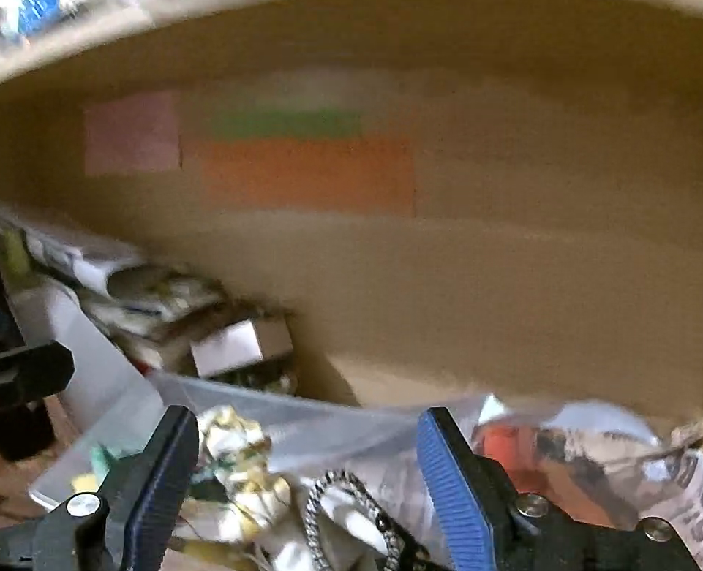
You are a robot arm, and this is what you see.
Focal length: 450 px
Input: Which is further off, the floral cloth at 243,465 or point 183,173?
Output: point 183,173
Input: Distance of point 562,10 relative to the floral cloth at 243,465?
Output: 26.9cm
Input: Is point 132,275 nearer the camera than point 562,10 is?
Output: no
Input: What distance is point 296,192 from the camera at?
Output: 40.3cm
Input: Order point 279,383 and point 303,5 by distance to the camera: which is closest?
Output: point 303,5
